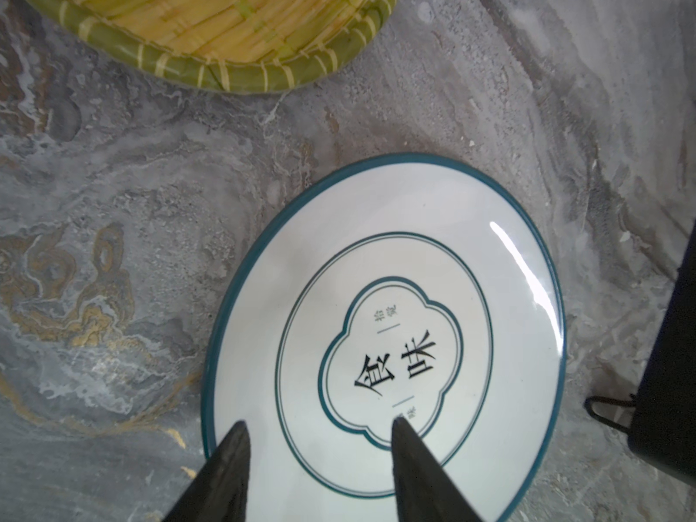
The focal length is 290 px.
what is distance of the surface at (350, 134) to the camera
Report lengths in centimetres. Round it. Depth: 15 cm.
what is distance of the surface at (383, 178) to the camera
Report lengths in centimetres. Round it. Depth: 14 cm.
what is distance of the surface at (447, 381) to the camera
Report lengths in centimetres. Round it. Depth: 18 cm.
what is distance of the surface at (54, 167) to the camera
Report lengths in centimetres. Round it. Depth: 10 cm.
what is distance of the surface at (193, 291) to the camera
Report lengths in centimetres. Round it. Depth: 12 cm.
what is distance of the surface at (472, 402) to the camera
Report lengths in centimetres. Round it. Depth: 18 cm.
